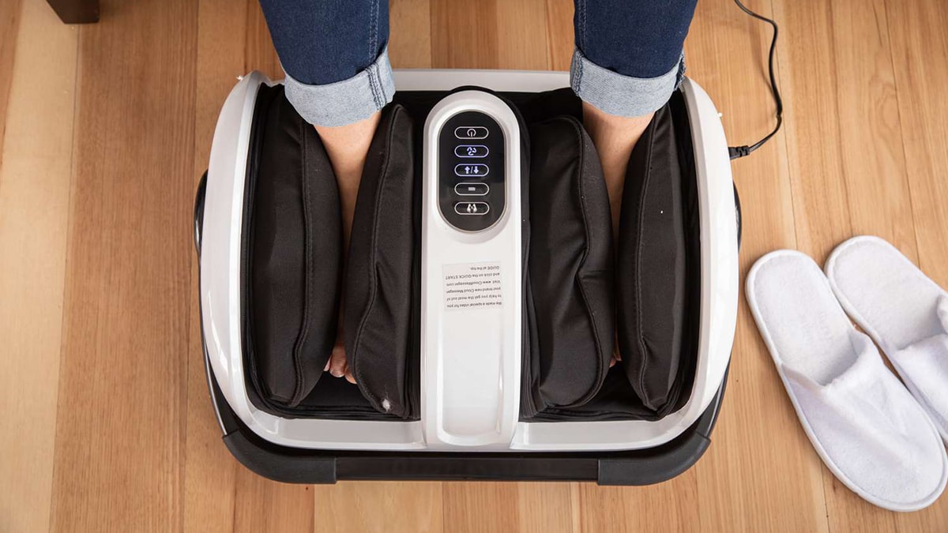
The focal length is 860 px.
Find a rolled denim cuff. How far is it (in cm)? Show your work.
Pixel: (622, 88)
Edge pixels: (569, 81), (673, 91)
Span in the image = √((673 − 569)² + (91 − 81)²) = 104 px
Real span ≈ 8.2 cm
Depth = focal length × real span ÷ span in the image = 860 × 8.2 ÷ 104 = 67.8 cm
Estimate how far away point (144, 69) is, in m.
1.056
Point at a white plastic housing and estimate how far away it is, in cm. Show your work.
Pixel: (455, 430)
Edge pixels: (201, 290), (735, 302)
Span in the image = √((735 − 201)² + (302 − 290)²) = 534 px
Real span ≈ 47.0 cm
Depth = focal length × real span ÷ span in the image = 860 × 47.0 ÷ 534 = 75.7 cm
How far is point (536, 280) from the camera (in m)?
0.758
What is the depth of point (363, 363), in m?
0.743
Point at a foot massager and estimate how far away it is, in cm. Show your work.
Pixel: (468, 287)
Edge pixels: (202, 287), (736, 290)
Span in the image = √((736 − 202)² + (290 − 287)²) = 534 px
Real span ≈ 46.8 cm
Depth = focal length × real span ÷ span in the image = 860 × 46.8 ÷ 534 = 75.4 cm
